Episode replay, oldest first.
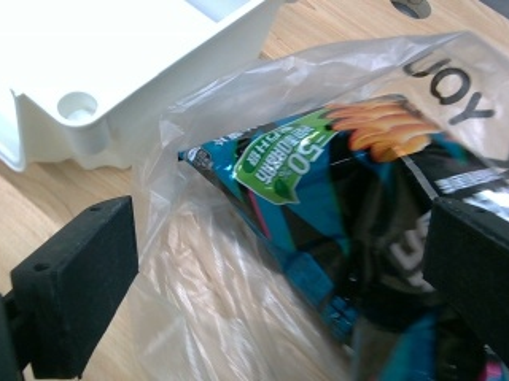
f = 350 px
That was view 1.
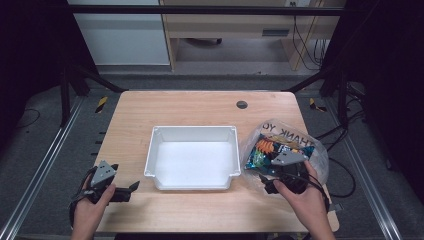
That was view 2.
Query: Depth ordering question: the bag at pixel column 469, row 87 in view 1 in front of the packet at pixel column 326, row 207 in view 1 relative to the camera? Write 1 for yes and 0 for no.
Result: 0
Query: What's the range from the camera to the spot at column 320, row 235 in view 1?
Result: The spot at column 320, row 235 in view 1 sits about 17.5 cm away.
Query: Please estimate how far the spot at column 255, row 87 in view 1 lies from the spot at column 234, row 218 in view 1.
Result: Around 7.8 cm, point to point.
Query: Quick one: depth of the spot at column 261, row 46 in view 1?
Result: 26.9 cm.
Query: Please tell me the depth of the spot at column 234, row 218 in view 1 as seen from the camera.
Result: Estimated at 21.3 cm.
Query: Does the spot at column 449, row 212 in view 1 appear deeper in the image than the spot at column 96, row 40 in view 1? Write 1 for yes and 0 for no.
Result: 0
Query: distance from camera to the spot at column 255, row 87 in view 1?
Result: Estimated at 19.4 cm.
